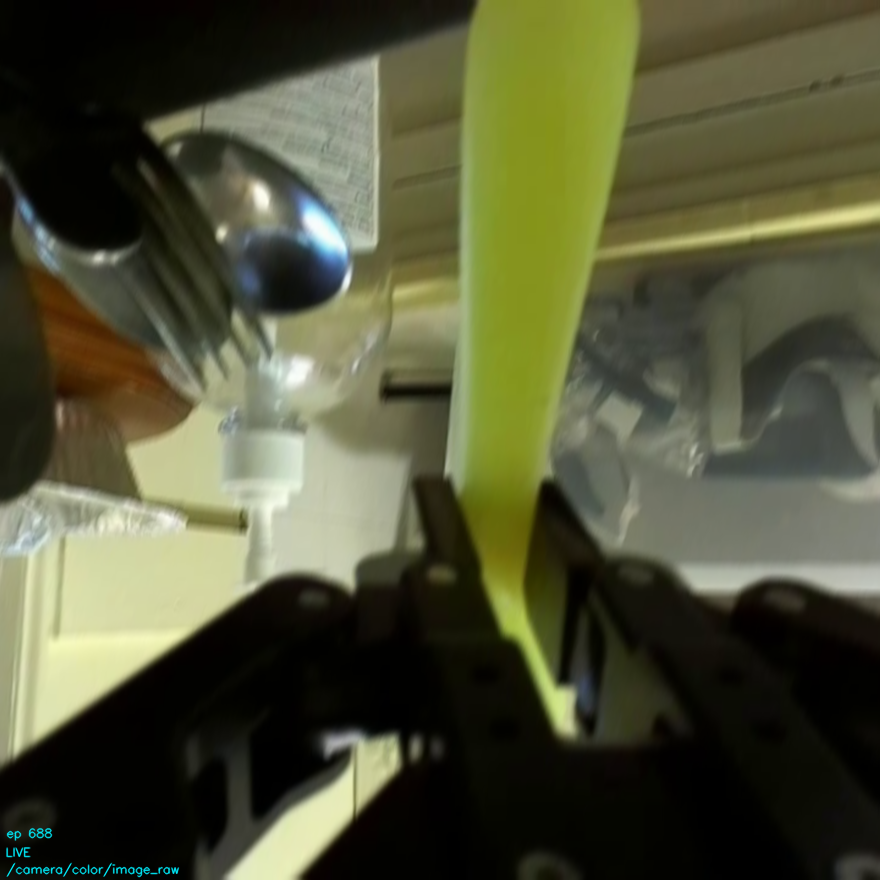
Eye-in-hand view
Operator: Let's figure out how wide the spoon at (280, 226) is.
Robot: 1.0 inches.
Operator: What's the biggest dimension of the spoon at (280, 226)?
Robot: 1.8 inches.
